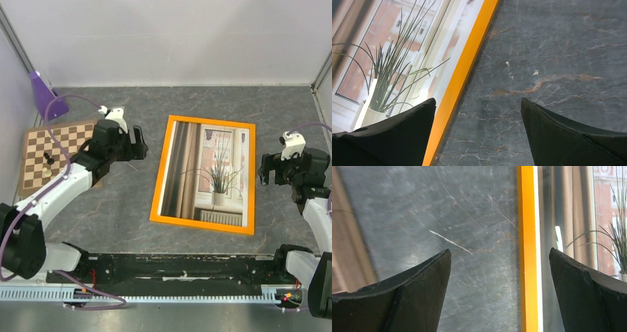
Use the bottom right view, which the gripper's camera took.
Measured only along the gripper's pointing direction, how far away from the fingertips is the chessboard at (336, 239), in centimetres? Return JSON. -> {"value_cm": 4.3}
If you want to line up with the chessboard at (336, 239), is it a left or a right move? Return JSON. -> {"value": "left"}
